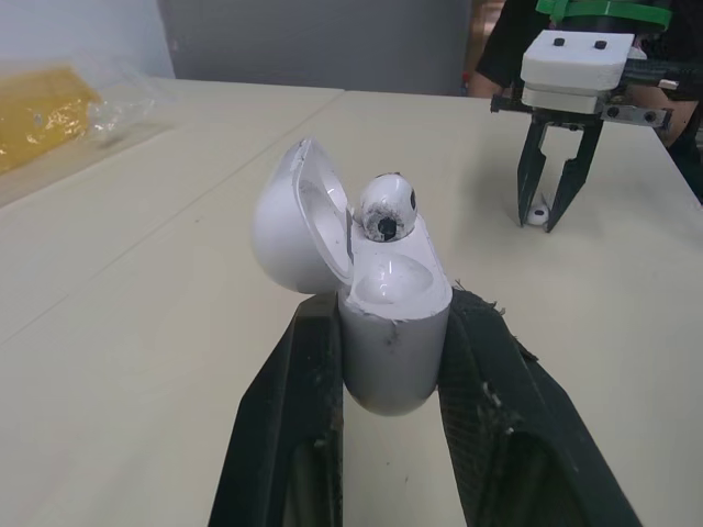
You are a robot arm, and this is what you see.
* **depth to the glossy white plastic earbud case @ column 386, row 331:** 7.2 cm.
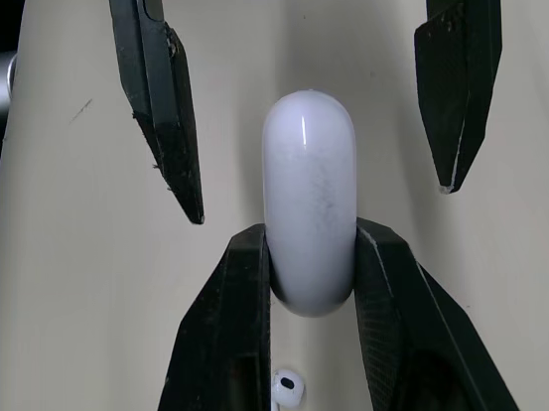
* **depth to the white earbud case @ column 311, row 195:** 7.8 cm.
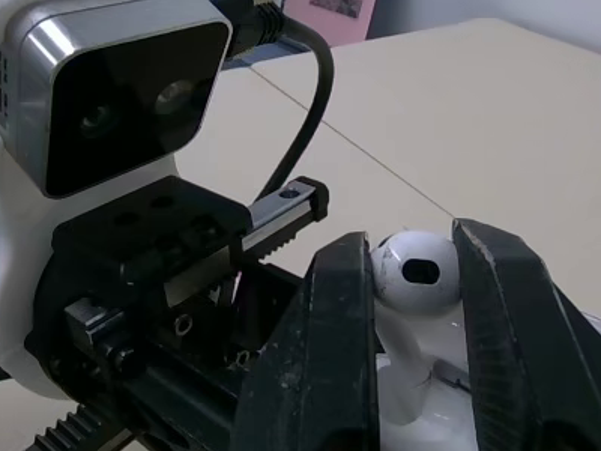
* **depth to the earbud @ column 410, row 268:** 9.2 cm.
